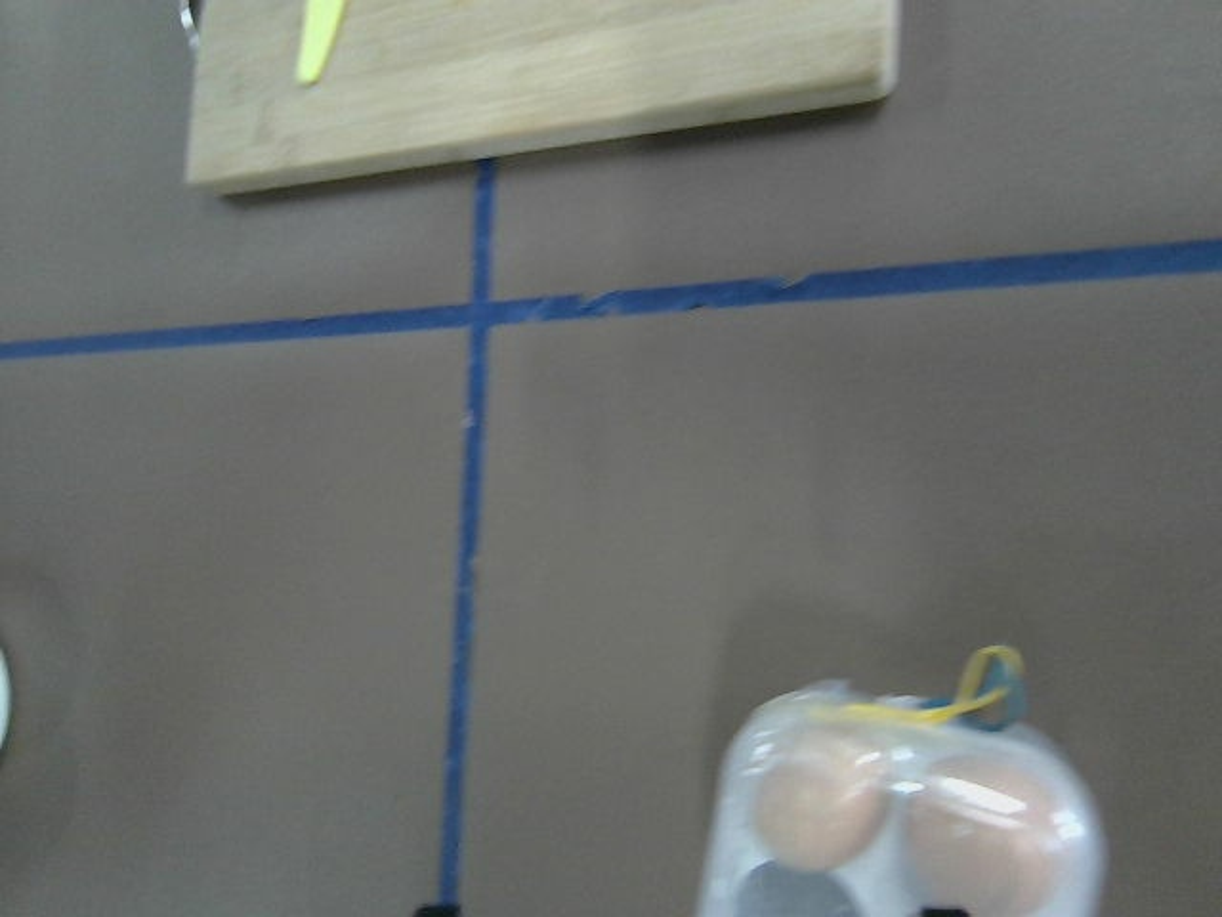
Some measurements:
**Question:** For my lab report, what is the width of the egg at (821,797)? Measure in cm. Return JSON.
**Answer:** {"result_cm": 3.9}

